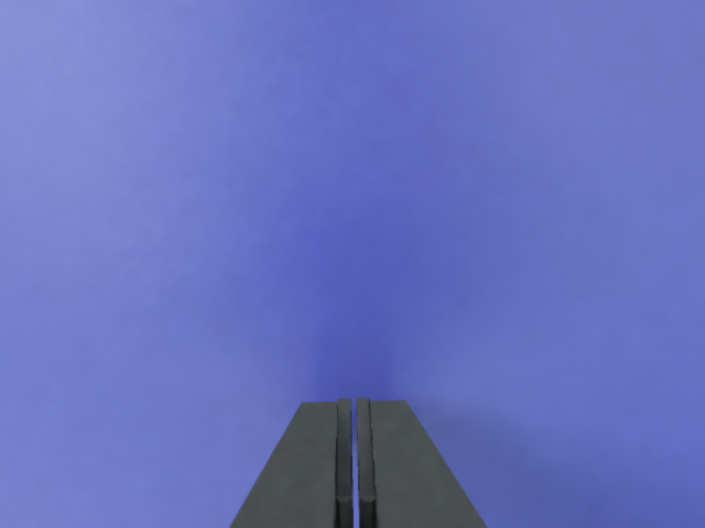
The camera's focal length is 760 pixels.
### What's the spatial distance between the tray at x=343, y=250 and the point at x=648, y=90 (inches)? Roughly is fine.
Just about 2in.

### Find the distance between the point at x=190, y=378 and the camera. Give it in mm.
About 115mm.

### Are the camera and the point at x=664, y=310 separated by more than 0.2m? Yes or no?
no

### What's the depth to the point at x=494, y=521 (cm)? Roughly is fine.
The camera is 12cm from the point at x=494, y=521.

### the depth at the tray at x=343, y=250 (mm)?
Roughly 110mm.

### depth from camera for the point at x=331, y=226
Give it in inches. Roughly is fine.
Roughly 4in.

